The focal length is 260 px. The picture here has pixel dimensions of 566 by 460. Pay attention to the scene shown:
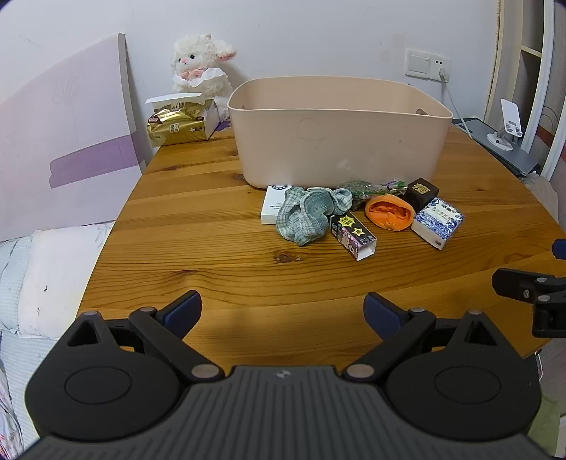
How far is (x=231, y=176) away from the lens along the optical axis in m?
0.398

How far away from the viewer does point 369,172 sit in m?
0.321

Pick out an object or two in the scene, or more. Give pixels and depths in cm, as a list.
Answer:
- beige bin [336, 142]: 29.1 cm
- wooden table [198, 226]: 31.9 cm

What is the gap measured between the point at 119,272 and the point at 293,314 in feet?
0.692

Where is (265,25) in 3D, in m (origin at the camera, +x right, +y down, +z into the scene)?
(-0.049, -0.535, 0.533)

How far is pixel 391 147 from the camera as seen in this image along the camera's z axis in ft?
0.956

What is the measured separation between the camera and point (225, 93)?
0.567m

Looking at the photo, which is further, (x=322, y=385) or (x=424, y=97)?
(x=424, y=97)

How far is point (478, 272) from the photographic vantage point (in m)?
0.242

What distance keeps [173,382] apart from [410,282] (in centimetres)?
24.6

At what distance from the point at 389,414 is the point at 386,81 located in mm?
506

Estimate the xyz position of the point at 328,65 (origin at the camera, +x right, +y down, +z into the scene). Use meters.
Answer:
(0.124, -0.463, 0.625)

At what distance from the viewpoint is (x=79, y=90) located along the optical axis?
0.491 metres

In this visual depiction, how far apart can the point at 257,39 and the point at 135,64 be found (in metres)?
0.347

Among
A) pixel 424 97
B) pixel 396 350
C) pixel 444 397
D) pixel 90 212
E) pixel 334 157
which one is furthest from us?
pixel 90 212

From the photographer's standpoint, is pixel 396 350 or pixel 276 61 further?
pixel 276 61

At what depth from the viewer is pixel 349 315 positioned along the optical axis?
0.735 feet

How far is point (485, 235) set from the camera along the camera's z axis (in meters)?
0.281
